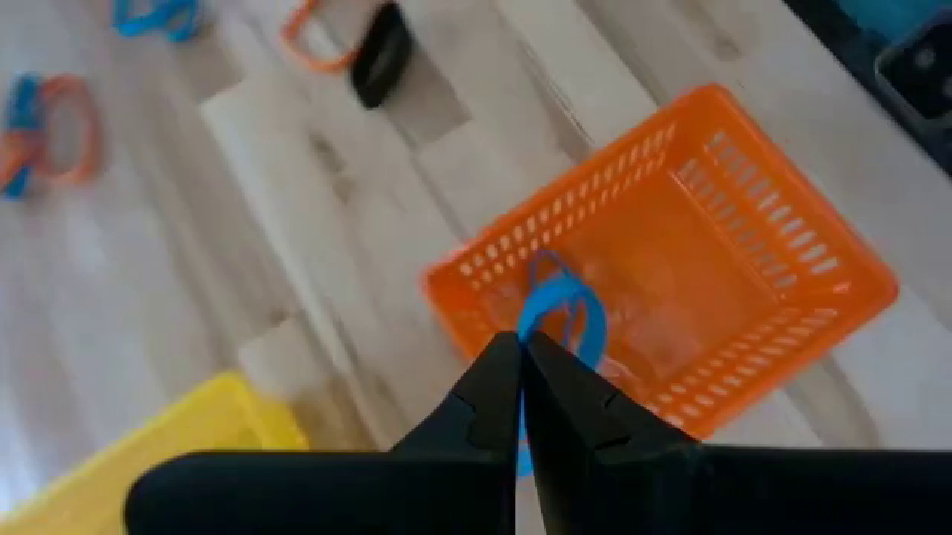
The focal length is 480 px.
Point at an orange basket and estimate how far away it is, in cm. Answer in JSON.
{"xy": [735, 277], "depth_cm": 23.5}
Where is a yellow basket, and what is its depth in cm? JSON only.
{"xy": [223, 418], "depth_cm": 21.8}
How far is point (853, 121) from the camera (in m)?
0.25
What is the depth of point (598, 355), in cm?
20.8
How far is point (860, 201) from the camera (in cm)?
23.9
